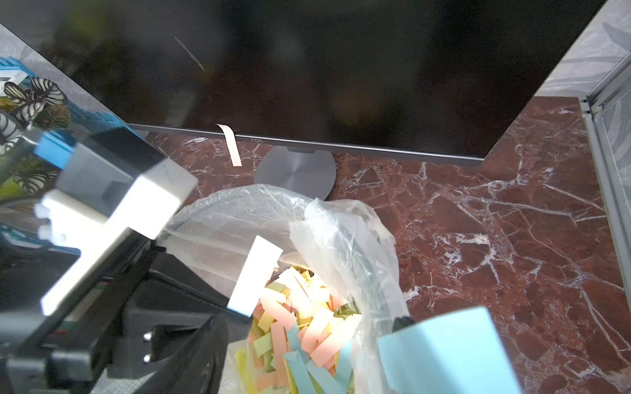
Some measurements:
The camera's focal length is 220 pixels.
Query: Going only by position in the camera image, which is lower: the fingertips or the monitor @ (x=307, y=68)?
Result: In the camera image, the fingertips appear lower than the monitor @ (x=307, y=68).
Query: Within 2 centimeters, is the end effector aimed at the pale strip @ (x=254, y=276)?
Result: no
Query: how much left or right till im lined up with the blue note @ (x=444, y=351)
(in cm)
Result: It comes to 3.5 centimeters right.
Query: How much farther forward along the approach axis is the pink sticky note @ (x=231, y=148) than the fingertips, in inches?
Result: Approx. 12.1 inches.
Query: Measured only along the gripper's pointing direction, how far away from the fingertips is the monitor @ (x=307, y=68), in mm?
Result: 187 millimeters.
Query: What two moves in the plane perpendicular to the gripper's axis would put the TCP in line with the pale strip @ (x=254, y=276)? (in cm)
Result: Shift 4.0 centimeters left and 3.0 centimeters down.
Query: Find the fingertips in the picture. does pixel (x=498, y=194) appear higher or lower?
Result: In the picture, pixel (x=498, y=194) appears higher than the fingertips.
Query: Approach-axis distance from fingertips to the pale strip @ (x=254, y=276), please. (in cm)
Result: The pale strip @ (x=254, y=276) is 5.6 centimeters ahead.
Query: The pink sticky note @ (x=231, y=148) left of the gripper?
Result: yes
